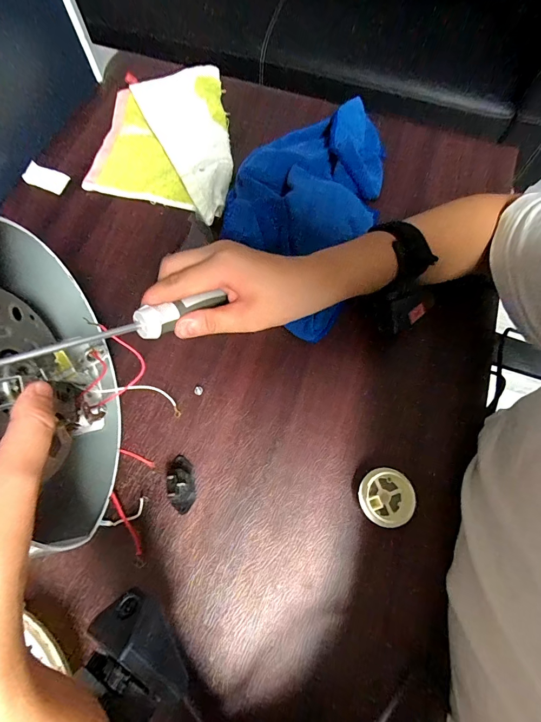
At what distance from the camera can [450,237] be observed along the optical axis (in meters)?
0.321

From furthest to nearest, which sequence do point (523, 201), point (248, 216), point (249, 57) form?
point (249, 57) → point (248, 216) → point (523, 201)

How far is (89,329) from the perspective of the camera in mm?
324

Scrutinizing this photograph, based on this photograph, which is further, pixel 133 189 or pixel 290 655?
pixel 133 189

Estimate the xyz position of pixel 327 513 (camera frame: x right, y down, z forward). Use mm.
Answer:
(51, 138, 311)

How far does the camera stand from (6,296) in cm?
23.7

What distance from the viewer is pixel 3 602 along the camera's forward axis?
128 millimetres

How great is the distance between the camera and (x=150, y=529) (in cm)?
30.0

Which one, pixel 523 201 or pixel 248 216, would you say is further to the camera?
pixel 248 216

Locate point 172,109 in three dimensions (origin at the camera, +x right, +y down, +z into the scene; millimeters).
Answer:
(-129, -333, 456)

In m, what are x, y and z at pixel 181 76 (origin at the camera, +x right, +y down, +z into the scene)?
(-0.122, -0.391, 0.473)

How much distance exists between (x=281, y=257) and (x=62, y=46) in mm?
436

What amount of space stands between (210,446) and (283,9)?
1.552ft

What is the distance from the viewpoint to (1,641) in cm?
12.4

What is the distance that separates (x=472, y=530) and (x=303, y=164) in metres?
0.406

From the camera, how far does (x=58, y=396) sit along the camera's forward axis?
0.924ft

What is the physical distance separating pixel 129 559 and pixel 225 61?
2.144ft

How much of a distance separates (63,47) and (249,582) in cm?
64.0

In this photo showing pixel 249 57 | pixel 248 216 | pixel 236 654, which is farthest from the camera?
pixel 249 57

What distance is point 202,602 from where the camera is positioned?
28.5 centimetres

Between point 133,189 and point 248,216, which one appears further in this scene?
point 133,189

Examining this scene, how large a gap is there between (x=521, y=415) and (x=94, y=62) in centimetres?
67.2

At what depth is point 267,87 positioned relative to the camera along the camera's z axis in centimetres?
52.5
